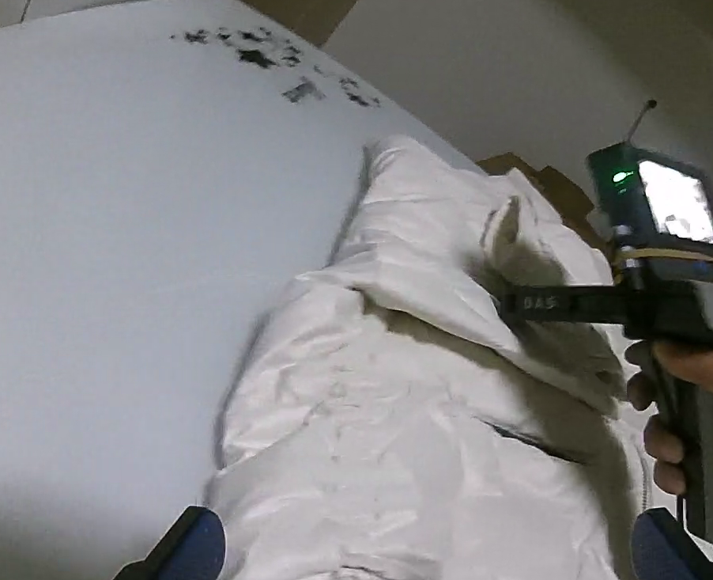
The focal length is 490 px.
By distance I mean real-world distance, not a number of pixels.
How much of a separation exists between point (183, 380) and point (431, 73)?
6.219ft

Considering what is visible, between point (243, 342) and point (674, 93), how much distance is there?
83.28 inches

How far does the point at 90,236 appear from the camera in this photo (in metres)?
0.246

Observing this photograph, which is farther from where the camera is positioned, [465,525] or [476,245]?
[476,245]

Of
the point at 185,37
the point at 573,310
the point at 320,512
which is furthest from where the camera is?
the point at 185,37

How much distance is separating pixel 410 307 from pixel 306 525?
12.8cm

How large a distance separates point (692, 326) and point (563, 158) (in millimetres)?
1920

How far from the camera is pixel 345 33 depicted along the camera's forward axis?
1819 mm

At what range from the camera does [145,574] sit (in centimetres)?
7.5

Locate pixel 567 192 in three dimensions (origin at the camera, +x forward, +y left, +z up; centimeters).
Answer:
(173.0, -78.4, 39.4)

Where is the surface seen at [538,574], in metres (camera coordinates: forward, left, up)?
(0.205, -0.090, -0.142)

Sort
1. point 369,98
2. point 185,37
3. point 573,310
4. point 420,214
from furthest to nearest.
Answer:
1. point 369,98
2. point 185,37
3. point 420,214
4. point 573,310

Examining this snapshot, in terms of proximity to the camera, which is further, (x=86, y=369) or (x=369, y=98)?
(x=369, y=98)

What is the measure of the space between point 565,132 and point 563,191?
31.9 cm

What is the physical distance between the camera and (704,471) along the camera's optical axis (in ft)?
0.643

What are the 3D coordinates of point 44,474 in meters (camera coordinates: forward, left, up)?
(0.152, 0.124, -0.063)

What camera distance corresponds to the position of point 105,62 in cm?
37.7

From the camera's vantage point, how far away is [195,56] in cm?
47.2

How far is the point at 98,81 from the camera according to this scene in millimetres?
351

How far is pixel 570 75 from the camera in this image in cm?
171.9

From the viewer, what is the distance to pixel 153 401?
0.664ft

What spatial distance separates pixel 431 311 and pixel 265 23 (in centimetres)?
64.5

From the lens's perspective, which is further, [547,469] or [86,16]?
[86,16]
